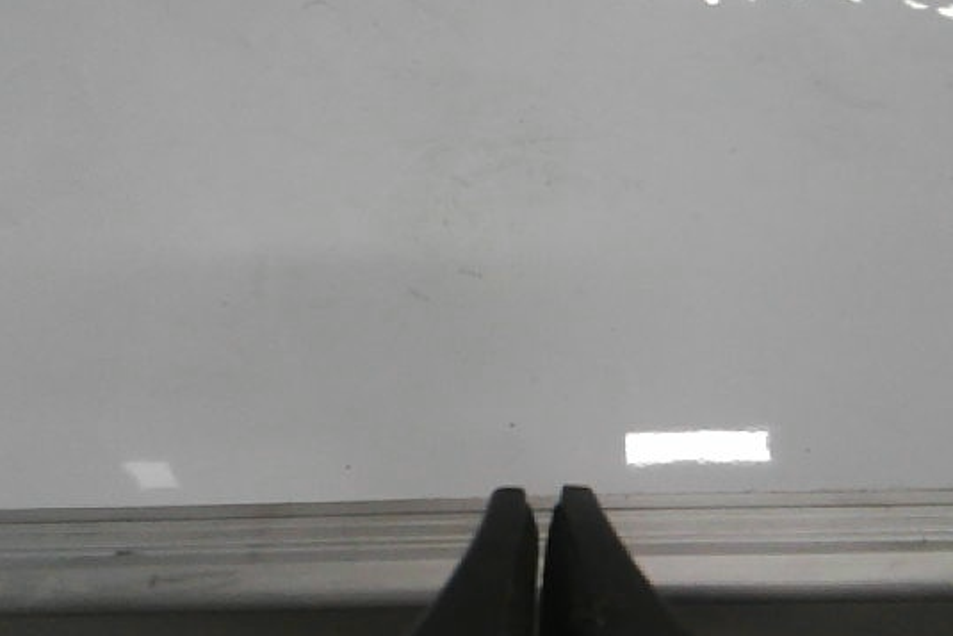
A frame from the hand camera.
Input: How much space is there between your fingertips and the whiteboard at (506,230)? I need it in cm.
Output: 8.6 cm
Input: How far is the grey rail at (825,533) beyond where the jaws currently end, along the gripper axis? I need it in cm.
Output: 5.3 cm
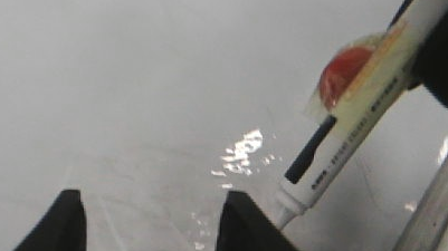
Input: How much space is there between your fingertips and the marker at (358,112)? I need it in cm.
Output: 11.1 cm
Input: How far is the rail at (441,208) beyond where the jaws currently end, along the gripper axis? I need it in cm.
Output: 20.7 cm
